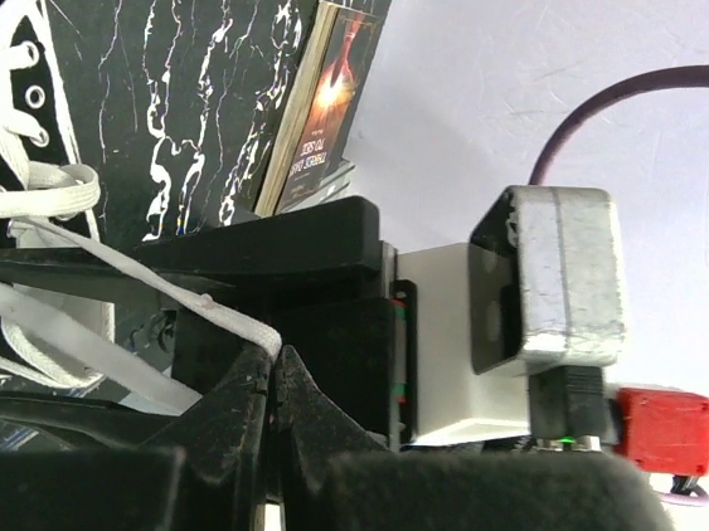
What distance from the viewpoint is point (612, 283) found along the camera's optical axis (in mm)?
125

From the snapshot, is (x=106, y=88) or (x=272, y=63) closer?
(x=106, y=88)

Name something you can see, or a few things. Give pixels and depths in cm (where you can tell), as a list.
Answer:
- book (321,105): 55.5 cm
- white lace (232,318)

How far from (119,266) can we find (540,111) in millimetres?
602

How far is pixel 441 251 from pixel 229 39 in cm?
28.4

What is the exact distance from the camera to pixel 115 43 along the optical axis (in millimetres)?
282

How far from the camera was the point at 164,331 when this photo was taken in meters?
0.48

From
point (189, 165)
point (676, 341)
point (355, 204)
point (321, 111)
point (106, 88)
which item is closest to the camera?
point (355, 204)

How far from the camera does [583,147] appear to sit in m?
0.66

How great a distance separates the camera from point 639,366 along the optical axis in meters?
0.73

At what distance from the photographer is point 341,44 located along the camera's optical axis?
0.54 metres

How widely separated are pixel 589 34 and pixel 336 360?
0.58m

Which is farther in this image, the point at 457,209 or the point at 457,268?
the point at 457,209

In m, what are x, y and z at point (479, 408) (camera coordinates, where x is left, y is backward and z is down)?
(-0.033, -0.154, 0.039)

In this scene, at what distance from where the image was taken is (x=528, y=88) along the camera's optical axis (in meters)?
0.65

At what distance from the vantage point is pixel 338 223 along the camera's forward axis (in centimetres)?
15.7

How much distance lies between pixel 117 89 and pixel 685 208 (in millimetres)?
607

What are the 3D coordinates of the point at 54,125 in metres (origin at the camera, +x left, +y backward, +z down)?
(0.116, -0.198, -0.055)
